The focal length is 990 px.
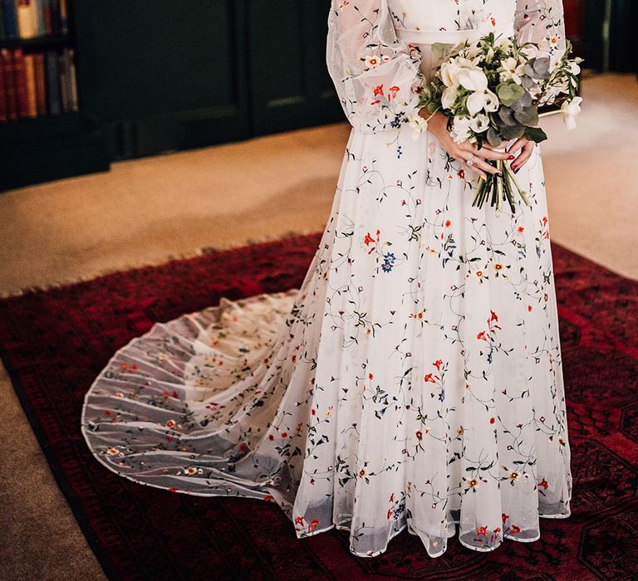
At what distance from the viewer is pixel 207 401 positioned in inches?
115

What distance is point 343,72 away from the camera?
216 cm

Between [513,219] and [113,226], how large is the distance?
262cm

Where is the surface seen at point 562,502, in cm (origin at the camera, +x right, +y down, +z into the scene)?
(61, 53, 248)

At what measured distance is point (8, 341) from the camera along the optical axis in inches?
136

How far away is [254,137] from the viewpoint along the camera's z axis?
5633 mm

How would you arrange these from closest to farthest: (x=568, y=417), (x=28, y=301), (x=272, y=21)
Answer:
(x=568, y=417) → (x=28, y=301) → (x=272, y=21)

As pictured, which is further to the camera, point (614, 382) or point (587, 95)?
point (587, 95)

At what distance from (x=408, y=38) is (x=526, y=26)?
1.24 feet

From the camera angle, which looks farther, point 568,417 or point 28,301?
point 28,301

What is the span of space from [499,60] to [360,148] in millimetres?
377

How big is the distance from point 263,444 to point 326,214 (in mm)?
2096

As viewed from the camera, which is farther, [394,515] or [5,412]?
[5,412]

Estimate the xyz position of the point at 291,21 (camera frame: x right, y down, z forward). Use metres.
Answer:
(-0.15, -1.48, 5.46)

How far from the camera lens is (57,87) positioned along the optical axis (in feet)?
16.0

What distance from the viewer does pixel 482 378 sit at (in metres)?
2.26

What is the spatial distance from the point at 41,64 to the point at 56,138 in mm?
366

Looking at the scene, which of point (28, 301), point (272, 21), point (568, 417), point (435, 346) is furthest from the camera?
point (272, 21)

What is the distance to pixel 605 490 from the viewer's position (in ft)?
8.50

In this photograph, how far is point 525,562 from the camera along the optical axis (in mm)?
2334

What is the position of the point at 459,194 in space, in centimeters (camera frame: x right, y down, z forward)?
(32, -21, 222)

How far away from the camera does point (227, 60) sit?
541 cm

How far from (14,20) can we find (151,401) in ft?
8.21
